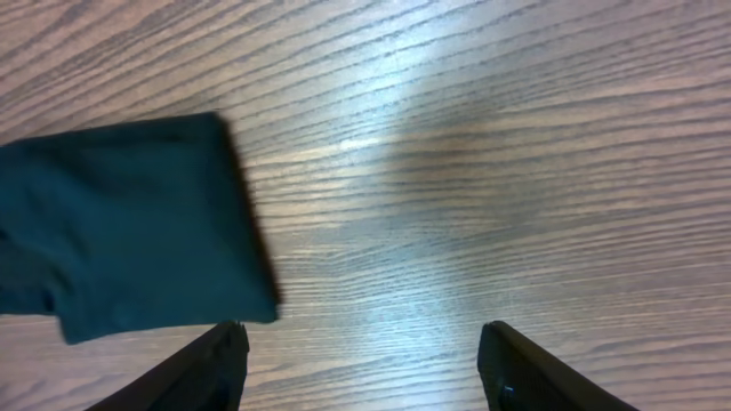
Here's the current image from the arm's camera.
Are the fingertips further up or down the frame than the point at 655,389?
Up
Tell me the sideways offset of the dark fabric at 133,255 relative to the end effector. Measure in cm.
Left by 17.3 cm
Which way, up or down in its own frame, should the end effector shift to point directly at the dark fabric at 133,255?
Down
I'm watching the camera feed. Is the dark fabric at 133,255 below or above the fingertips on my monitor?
Above
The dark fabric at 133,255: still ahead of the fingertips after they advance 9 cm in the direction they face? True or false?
True
